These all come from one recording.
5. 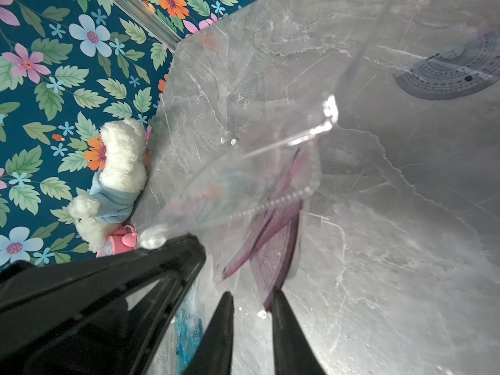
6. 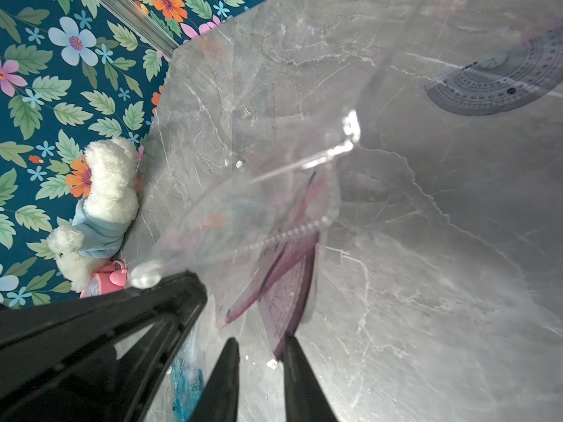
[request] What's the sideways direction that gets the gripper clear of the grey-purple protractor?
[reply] Left
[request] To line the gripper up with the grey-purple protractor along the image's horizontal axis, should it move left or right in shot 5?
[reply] Right
